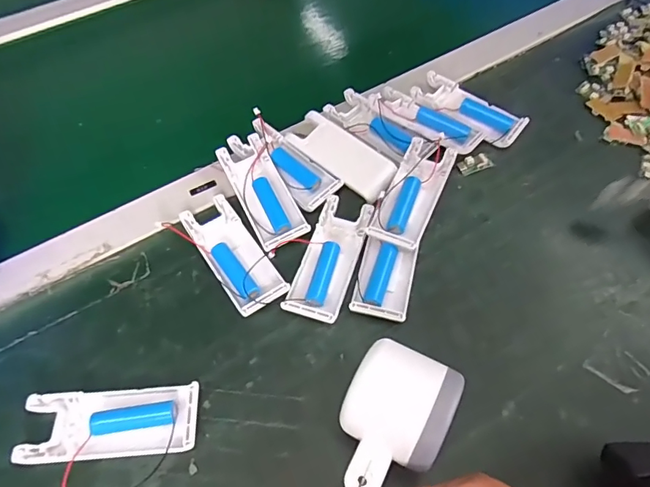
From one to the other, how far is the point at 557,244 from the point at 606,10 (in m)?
0.333

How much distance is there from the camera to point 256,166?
39.1cm

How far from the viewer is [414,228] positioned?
0.350 meters

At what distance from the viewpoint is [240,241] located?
1.184 feet

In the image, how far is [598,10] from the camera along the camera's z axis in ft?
1.698

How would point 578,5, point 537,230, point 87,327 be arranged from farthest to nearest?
point 578,5, point 537,230, point 87,327

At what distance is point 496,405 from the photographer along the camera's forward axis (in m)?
0.294

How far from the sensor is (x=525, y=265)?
0.352 metres

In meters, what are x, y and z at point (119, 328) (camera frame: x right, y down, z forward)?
(-0.145, 0.060, 0.325)

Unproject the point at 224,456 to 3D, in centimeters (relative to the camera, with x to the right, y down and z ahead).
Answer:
(-6.1, 12.8, 27.8)

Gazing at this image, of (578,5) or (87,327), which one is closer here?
(87,327)

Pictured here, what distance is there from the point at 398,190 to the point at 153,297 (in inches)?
7.96

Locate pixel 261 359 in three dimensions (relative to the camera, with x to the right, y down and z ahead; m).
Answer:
(-0.043, 0.079, 0.314)

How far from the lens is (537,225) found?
36.9cm

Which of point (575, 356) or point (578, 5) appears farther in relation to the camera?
point (578, 5)

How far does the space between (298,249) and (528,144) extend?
9.02 inches

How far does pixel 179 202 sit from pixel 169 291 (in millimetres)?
81

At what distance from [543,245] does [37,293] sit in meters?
0.382

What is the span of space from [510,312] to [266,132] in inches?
9.88

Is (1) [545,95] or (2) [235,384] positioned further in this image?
(1) [545,95]

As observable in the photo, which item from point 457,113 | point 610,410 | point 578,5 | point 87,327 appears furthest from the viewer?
point 578,5

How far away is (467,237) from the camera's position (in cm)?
36.6

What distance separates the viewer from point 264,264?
0.351 meters
